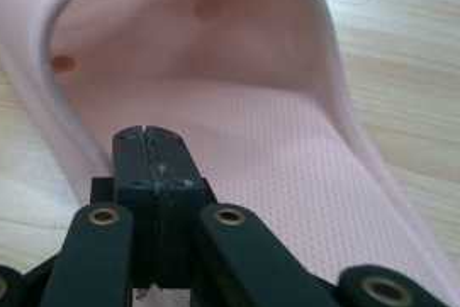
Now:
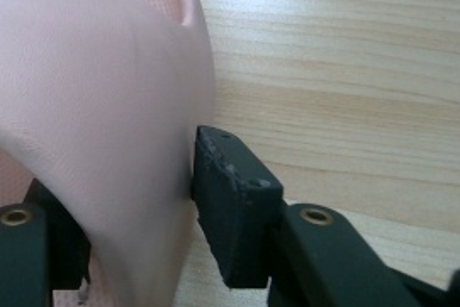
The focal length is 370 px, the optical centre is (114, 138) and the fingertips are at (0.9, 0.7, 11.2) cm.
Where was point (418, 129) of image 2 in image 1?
[452, 98]
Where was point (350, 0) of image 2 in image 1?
out of view
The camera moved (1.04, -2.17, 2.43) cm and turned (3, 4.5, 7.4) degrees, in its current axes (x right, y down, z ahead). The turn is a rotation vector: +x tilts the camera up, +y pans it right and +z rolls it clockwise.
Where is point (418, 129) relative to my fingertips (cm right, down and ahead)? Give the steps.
In image 1: (452, 98)
Lens distortion: small
Without the rotation = (452, 98) rotated by (-3, -4.5, -7.4) degrees = (394, 81)
Parallax in y = 81 - 129 = -48 px
Pixels from centre = 81 - 138 = -57 px
Depth = (focal length · move down - pixels from centre · move ahead) / parallax = (370 · (-2.17) - (-57) · 2.43) / (-48) = (-802.9 - (-138.51)) / (-48) = -664.39 / (-48) = 13.8 cm
Right of the camera ≈ 11.5 cm
Down from the camera ≈ -0.3 cm
From the fingertips = (right, down, depth) - fingertips = (11.5, -0.3, 13.8) - (0.9, 0.7, 11.2) = (10.6, -1.0, 2.6) cm
Between the fingers? no
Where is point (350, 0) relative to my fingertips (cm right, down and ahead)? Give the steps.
In image 1: out of view, so can't triangulate
Depth ≈ 16.3 cm
Right of the camera = (x - centre x) · depth / focal length = (350 - 114) · 16.3 / 370 = 10.4 cm
Down from the camera = (y - centre y) · depth / focal length = (0 - 138) · 16.3 / 370 = -6.1 cm
From the fingertips = (right, down, depth) - fingertips = (10.4, -6.1, 16.3) - (0.9, 0.7, 11.2) = (9.5, -6.8, 5.1) cm
Between the fingers? no
